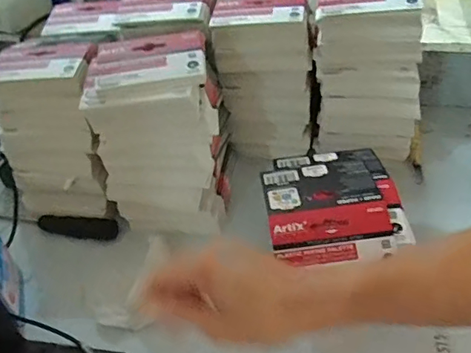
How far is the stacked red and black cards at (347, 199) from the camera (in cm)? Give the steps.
Endpoints: (267, 221), (401, 200)
Physical size ~ 12.2 cm
Apparent size = sqrt((401 - 267)**2 + (221 - 200)**2) = 136 px
Focal length ~ 480 px
Distance = focal length * physical size / apparent size = 480 * 12.2 / 136 = 43.1 cm
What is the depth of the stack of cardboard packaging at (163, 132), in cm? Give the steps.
Endpoints: (153, 36), (153, 229)
Physical size ~ 20.0 cm
Apparent size = 229 - 36 = 193 px
Distance = focal length * physical size / apparent size = 480 * 20.0 / 193 = 49.7 cm
